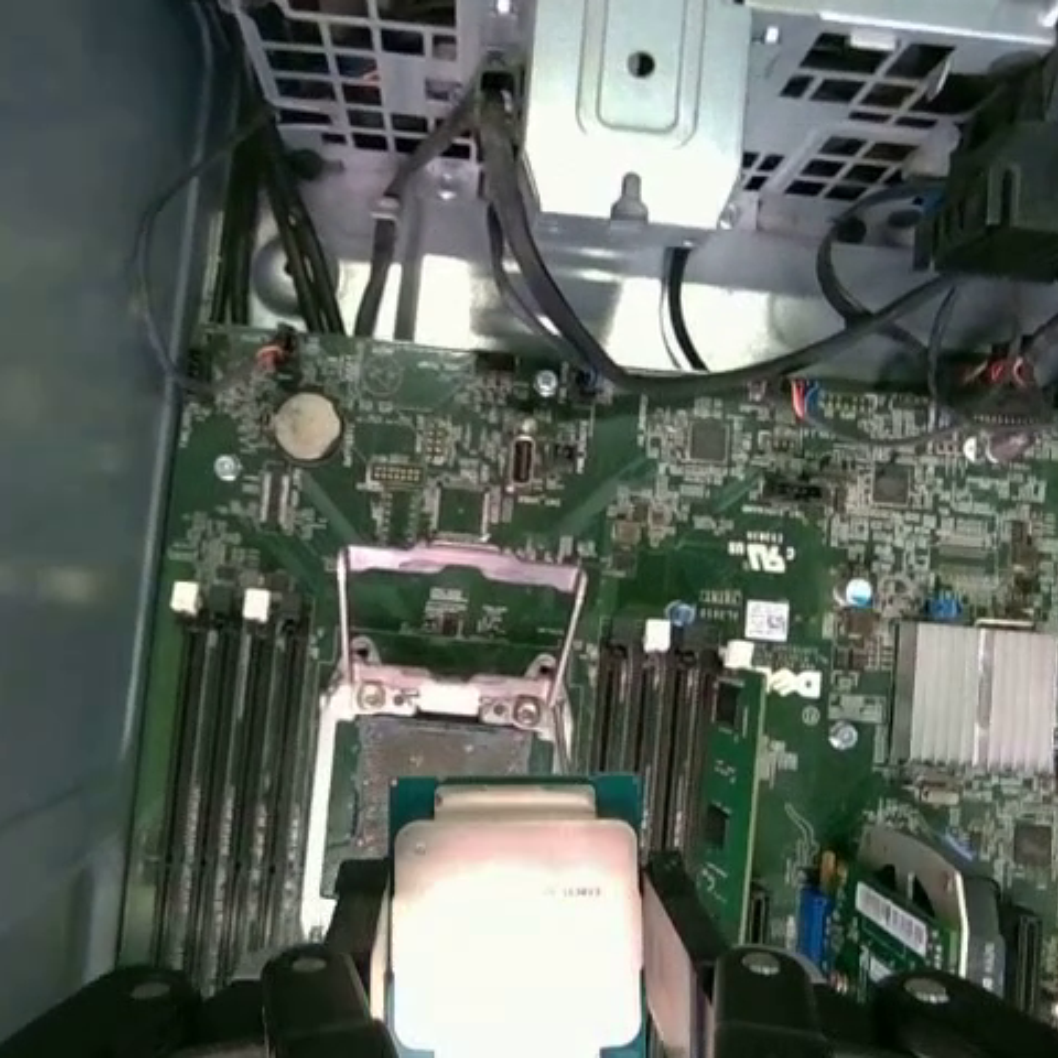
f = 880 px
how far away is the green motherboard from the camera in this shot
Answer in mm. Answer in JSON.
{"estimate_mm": 269}
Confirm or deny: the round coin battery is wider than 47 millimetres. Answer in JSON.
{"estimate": false}
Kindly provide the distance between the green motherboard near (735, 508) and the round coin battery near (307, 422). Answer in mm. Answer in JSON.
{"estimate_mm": 133}
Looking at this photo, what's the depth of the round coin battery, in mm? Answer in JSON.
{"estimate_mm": 262}
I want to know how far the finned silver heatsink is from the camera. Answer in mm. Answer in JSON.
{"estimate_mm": 256}
